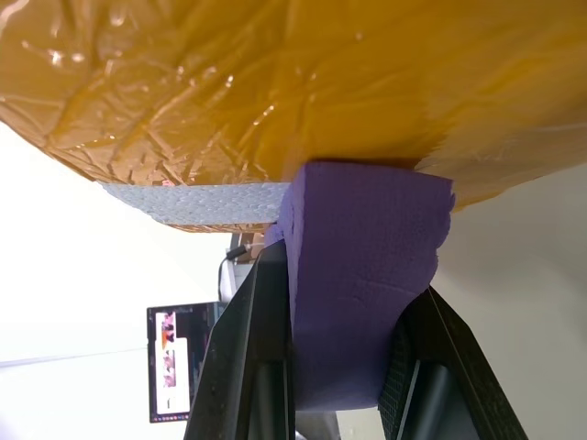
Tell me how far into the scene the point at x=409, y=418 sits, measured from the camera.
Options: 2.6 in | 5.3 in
2.6 in
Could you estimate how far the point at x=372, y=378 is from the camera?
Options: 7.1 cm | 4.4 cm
7.1 cm
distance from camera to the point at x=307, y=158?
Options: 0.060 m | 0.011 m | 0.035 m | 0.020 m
0.060 m
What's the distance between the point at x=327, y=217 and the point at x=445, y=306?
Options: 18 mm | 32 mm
32 mm
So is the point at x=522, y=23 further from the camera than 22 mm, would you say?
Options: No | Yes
Yes
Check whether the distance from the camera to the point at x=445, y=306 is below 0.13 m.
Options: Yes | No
Yes
